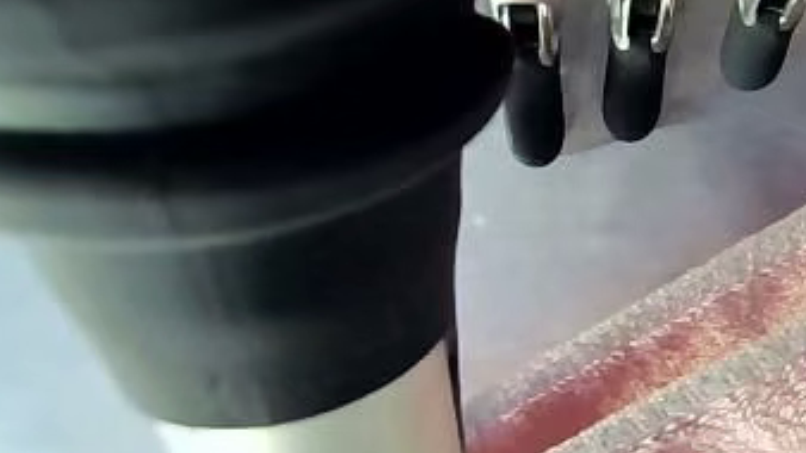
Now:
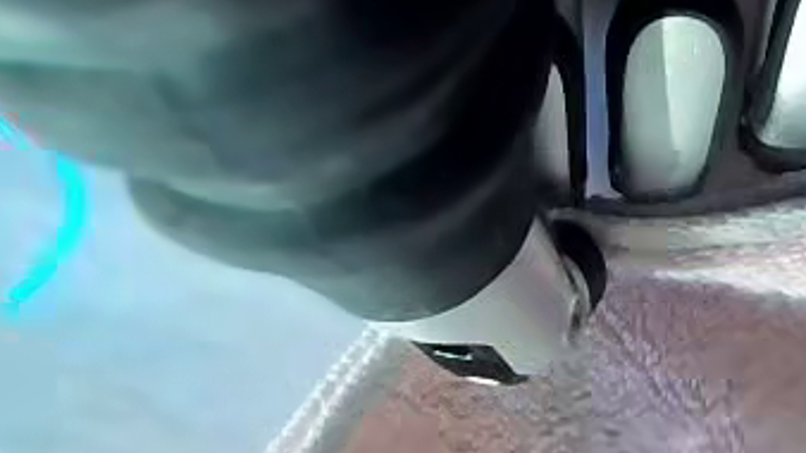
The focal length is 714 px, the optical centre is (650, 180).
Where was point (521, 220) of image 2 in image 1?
on the gripper
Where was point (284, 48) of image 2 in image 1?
on the gripper
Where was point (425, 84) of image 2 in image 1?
on the gripper
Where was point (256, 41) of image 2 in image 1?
on the gripper
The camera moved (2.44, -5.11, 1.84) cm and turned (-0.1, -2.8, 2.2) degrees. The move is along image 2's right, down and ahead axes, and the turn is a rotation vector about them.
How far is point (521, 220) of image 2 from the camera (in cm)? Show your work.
Same point in image 1: it moves with the camera, so can't triangulate
Depth ≈ 8.3 cm
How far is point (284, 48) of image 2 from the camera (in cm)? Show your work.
Same point in image 1: it moves with the camera, so can't triangulate
Depth ≈ 5.0 cm
